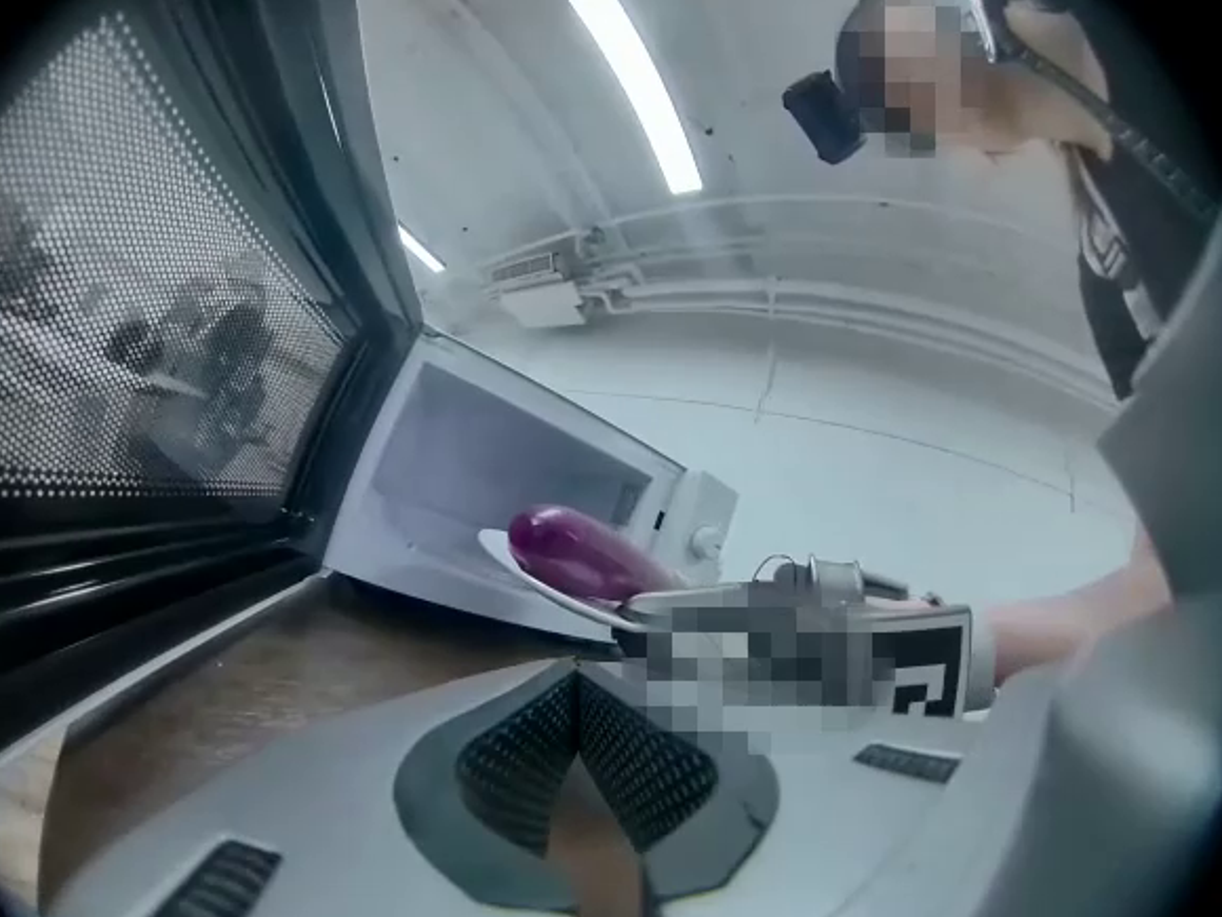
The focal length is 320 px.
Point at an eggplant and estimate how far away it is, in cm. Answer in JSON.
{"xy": [572, 551], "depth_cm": 17.8}
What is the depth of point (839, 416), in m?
1.818
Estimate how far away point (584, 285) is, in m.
2.562
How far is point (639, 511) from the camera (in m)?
0.381
